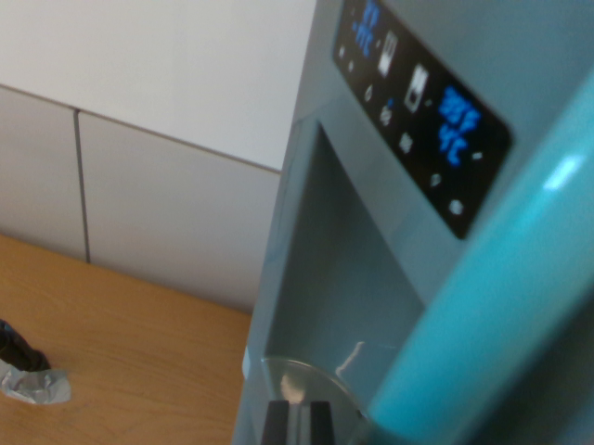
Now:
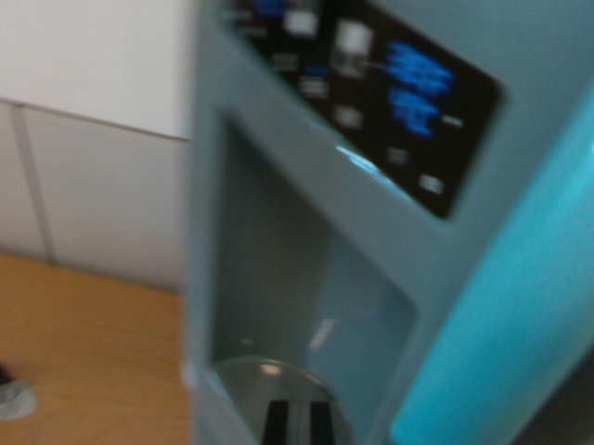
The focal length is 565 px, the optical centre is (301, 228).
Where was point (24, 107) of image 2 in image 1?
[80, 112]
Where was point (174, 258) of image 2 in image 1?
[205, 263]
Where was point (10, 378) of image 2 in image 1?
[48, 366]
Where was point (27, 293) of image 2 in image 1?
[64, 288]
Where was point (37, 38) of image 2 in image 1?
[106, 51]
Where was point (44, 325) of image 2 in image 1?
[80, 319]
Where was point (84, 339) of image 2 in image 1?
[117, 334]
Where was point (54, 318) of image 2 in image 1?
[89, 313]
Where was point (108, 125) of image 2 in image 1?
[160, 135]
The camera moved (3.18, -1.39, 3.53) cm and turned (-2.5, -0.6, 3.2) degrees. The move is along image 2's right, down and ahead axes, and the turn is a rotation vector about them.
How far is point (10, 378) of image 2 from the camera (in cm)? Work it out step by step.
In image 1: (48, 366)
Lens distortion: small
Corrected for the turn = (48, 366) rotated by (2.5, 0.6, -3.2) degrees = (65, 353)
Shift in x = 65 - 10 = 55 px
Pixels from centre = 65 - 301 = -236 px
Depth = (focal length * move right - pixels from centre * move ahead) / shift = (565 * 3.18 - (-236) * 3.53) / 55 = (1796.7 - (-833.08)) / 55 = 2629.78 / 55 = 47.8 cm
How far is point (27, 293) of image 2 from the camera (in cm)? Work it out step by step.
In image 1: (64, 288)
Lens distortion: small
Corrected for the turn = (64, 288) rotated by (2.5, 0.6, -3.2) degrees = (75, 276)
Shift in x = 75 - 27 = 48 px
Pixels from centre = 75 - 301 = -226 px
Depth = (focal length * move right - pixels from centre * move ahead) / shift = (565 * 3.18 - (-226) * 3.53) / 48 = (1796.7 - (-797.78)) / 48 = 2594.48 / 48 = 54.1 cm
